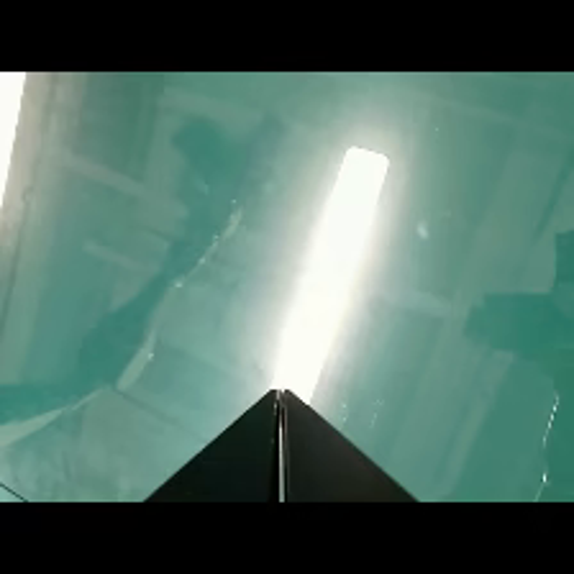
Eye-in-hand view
Which object lies further away from the lens, the point at (x=262, y=467) or the point at (x=570, y=231)? Answer: the point at (x=570, y=231)
How far is the point at (x=219, y=480) from where the picture was taken in cm? Answer: 11.1 cm
I want the one farther from the camera, the point at (x=562, y=270) or the point at (x=360, y=462). Answer: the point at (x=562, y=270)
What is the direct line distance between the point at (x=375, y=475) and the point at (x=375, y=467) in cm? Answer: 0.5 cm
depth from camera for the point at (x=375, y=475)
Give it in cm. Answer: 11.5 cm
Please compute the straight-line distance between the point at (x=360, y=462) and the point at (x=562, y=270). Give it in cm. Answer: 25.6 cm
Can you estimate how far the point at (x=219, y=480) is from the point at (x=570, y=231) in cm? Answer: 28.5 cm
The point at (x=375, y=467) is how far from the camera in cm? Answer: 12.0 cm
